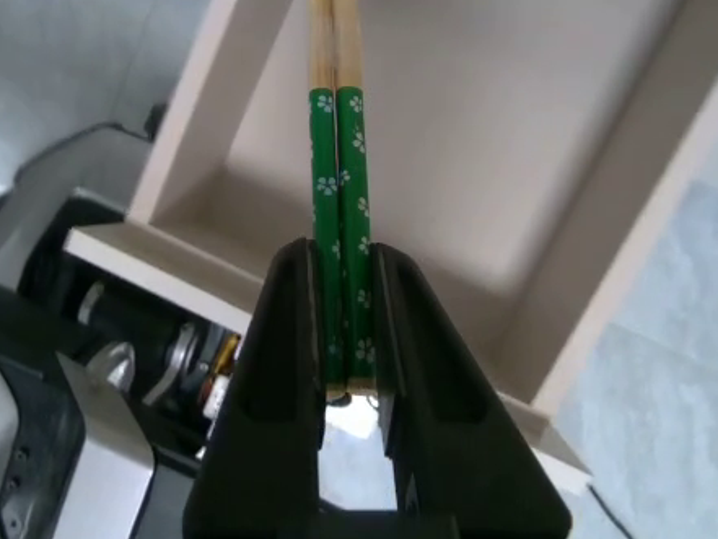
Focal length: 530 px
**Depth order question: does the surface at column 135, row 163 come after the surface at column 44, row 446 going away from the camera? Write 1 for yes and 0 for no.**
1

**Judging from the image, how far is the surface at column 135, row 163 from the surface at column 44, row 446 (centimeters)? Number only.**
43.8

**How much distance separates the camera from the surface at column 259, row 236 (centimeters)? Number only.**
52.9

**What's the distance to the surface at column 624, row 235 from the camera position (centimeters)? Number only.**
40.9

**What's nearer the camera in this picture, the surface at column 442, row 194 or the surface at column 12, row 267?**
surface at column 442, row 194

